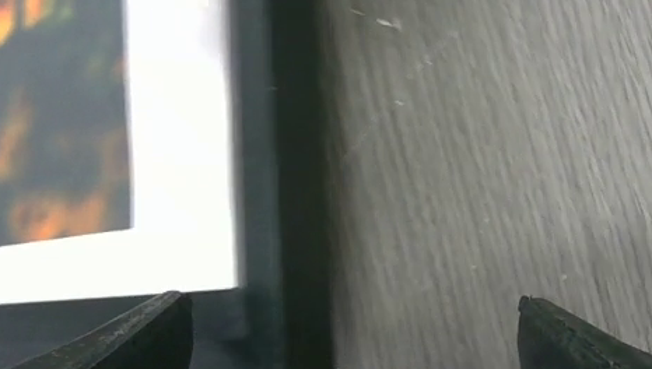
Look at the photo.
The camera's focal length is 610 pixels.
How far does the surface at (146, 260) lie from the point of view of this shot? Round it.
0.20 meters

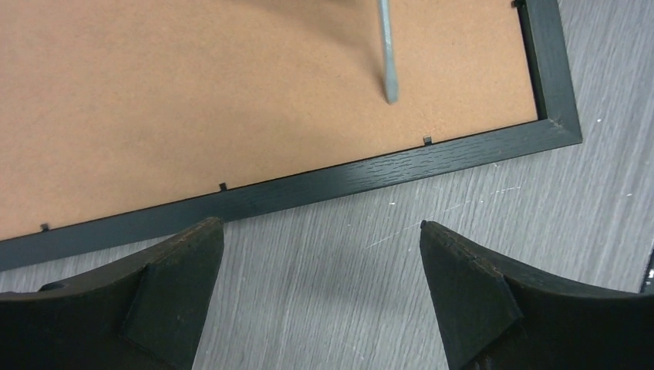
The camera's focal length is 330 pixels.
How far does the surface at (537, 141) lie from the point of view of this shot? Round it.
0.19 meters

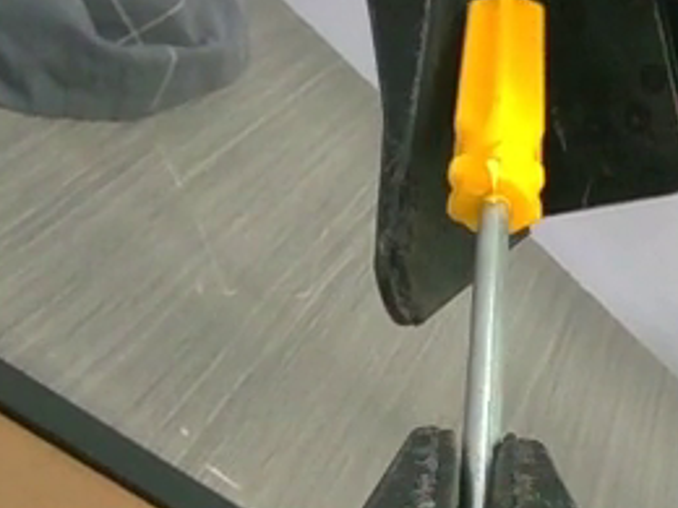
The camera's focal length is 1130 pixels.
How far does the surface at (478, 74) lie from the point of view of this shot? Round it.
0.21 meters

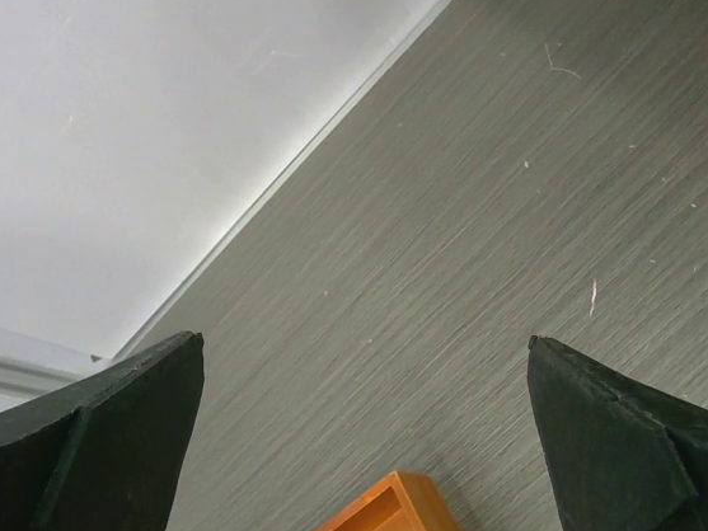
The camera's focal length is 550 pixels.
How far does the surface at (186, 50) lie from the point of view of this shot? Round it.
0.50 meters

